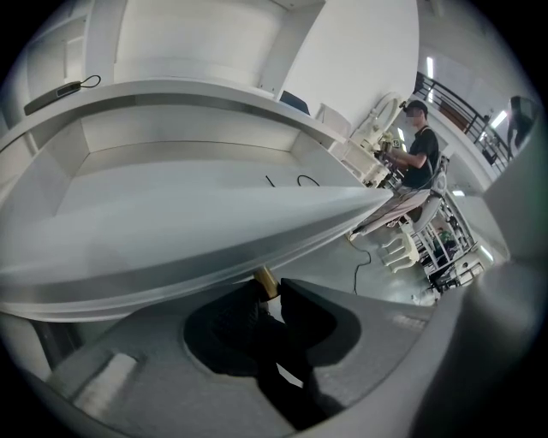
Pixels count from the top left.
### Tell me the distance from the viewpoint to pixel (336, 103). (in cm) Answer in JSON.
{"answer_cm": 75.9}

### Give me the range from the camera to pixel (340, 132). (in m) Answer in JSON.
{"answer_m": 0.945}

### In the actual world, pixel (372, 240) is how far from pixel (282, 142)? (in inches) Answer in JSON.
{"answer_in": 73.1}

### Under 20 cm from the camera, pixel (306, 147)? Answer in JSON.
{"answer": false}

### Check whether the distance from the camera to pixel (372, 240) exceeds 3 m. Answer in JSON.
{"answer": false}

